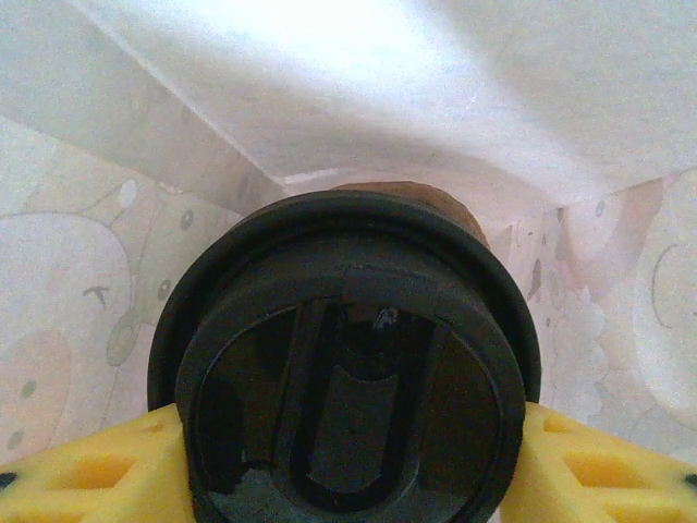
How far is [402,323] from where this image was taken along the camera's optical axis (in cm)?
8.1

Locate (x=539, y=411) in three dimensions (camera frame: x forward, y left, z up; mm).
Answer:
(86, -38, -30)

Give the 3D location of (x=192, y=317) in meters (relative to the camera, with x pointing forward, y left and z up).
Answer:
(0.095, 0.035, -0.012)

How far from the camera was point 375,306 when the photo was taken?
80 millimetres

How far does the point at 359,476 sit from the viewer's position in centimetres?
8.5

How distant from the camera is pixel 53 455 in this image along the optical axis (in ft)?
0.23

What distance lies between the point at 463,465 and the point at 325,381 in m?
0.03

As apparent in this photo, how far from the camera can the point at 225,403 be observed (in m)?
0.08

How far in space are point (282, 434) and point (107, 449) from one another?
0.097 feet

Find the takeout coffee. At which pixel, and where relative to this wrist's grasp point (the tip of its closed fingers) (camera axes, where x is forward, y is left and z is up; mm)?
[349,381], offset (-11, 0, 13)

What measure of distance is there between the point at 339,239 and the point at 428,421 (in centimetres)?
4.0

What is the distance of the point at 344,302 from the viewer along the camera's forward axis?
0.251 feet

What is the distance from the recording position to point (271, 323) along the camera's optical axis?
0.08 meters

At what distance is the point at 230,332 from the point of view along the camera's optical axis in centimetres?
7.8

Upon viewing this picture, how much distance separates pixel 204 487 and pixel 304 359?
33 millimetres
